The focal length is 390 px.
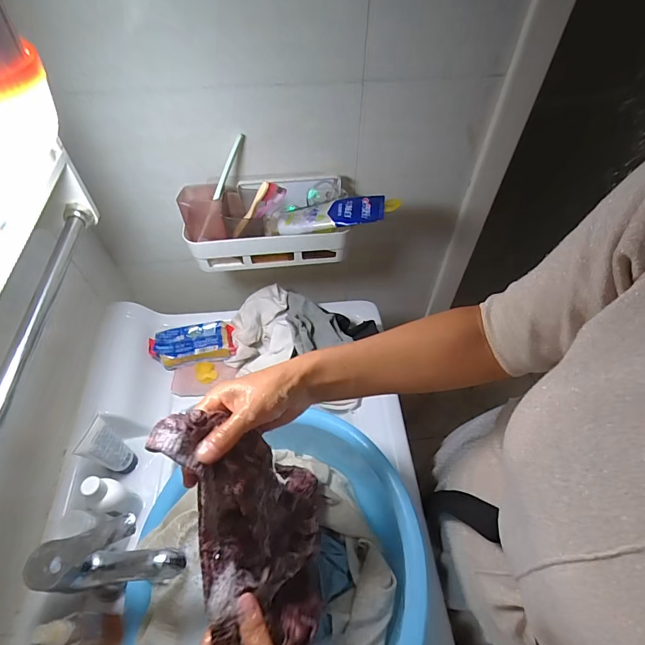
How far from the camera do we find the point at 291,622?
35.6cm

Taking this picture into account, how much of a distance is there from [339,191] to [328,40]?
0.20 m

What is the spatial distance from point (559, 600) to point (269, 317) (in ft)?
1.93

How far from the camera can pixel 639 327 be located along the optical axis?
221mm

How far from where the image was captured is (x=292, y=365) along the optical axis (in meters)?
0.38

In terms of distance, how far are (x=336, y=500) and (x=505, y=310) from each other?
348 millimetres

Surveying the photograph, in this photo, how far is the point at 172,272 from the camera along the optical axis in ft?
2.50

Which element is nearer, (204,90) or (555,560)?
(555,560)

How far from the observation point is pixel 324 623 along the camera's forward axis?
0.46 m

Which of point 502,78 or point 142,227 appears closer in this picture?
point 502,78

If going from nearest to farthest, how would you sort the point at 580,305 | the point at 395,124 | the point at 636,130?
the point at 580,305 → the point at 395,124 → the point at 636,130

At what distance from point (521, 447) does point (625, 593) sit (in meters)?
0.09

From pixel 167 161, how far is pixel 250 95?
162 mm

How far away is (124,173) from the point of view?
0.59 metres

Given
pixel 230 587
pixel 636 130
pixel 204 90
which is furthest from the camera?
pixel 636 130

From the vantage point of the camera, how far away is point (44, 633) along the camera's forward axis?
1.242 ft

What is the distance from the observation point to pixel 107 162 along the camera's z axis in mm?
577

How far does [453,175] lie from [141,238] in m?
0.58

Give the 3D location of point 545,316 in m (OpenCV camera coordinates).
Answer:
(0.180, -0.005, 0.317)

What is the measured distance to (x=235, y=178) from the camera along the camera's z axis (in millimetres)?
629

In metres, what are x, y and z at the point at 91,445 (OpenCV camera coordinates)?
(-0.297, 0.158, 0.507)

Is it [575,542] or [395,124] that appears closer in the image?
[575,542]

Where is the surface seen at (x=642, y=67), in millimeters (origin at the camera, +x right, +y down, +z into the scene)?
(550, -438, 677)
